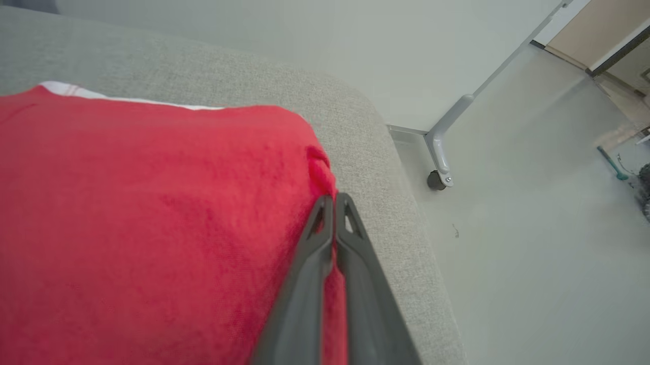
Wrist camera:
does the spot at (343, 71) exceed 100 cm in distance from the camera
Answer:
No.
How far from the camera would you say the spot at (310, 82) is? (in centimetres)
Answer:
Roughly 29.3 cm.
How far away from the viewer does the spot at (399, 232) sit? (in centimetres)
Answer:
Roughly 22.1 cm.
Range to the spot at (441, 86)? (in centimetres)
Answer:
Roughly 69.4 cm.
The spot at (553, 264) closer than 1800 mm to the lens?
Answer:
Yes.
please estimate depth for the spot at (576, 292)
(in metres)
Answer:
Roughly 0.813 m.
